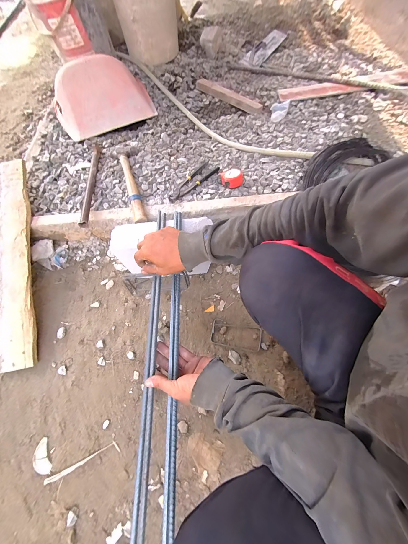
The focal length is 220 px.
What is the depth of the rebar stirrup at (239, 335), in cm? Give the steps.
Edges: (211, 331), (261, 342)
True size ~ 15.0 cm
Size in pixels = sqrt((261 - 211)**2 + (342 - 331)**2) = 51 px
Depth = focal length * true size / size in pixels = 220 * 15.0 / 51 = 64.7 cm
